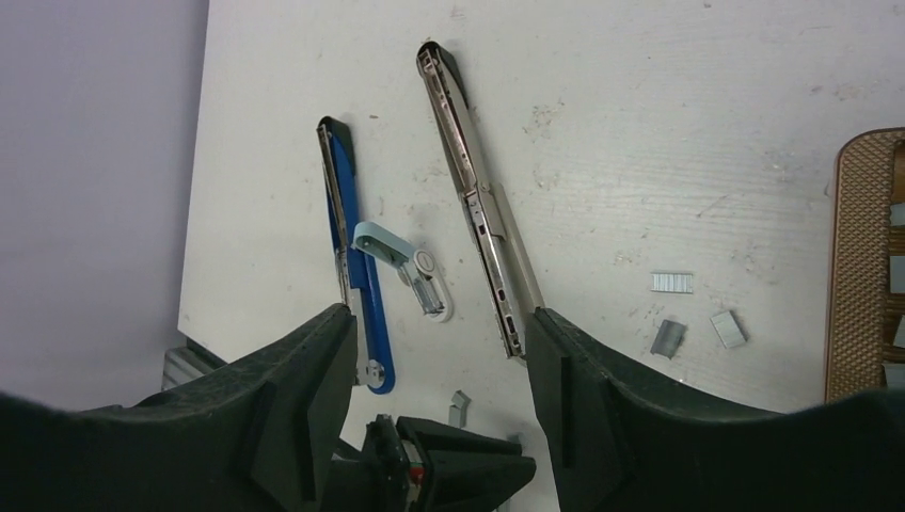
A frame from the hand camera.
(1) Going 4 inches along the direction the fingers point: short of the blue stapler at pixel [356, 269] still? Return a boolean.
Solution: True
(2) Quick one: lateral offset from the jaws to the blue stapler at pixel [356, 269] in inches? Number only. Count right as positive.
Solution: -3.5
